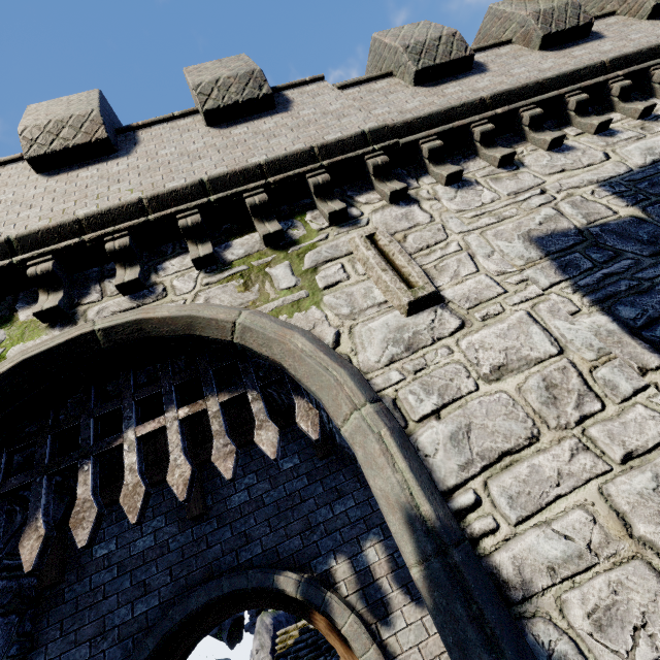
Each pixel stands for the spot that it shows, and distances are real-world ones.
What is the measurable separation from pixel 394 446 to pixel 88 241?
15.7 feet

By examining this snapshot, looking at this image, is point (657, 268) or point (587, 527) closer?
point (587, 527)

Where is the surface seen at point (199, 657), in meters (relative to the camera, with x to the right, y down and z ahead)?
(-7.21, 18.11, 18.25)

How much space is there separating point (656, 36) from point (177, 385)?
11.3m

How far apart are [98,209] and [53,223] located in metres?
0.61

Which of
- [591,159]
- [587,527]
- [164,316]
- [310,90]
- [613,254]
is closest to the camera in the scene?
[587,527]

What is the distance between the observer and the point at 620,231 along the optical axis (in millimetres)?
4301

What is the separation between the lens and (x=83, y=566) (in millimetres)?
4809

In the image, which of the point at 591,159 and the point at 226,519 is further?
the point at 591,159

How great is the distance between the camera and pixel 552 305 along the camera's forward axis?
367 cm

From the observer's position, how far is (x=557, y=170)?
5.22 m

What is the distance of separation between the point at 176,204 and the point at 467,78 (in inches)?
237

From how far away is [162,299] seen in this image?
4301mm

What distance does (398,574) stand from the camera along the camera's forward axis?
4.41 meters

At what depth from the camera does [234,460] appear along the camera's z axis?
142 inches

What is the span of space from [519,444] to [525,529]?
64cm

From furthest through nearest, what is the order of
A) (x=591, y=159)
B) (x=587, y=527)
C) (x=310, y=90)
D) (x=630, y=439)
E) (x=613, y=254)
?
(x=310, y=90)
(x=591, y=159)
(x=613, y=254)
(x=630, y=439)
(x=587, y=527)

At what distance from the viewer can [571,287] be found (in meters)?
3.84

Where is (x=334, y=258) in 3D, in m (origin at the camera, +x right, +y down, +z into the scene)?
(0.06, -0.97, 4.46)

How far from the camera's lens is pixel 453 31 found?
6.61 m

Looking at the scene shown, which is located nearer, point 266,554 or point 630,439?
point 630,439

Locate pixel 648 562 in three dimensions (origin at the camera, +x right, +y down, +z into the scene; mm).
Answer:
(2231, 1631, 2314)

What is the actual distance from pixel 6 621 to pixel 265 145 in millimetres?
7499
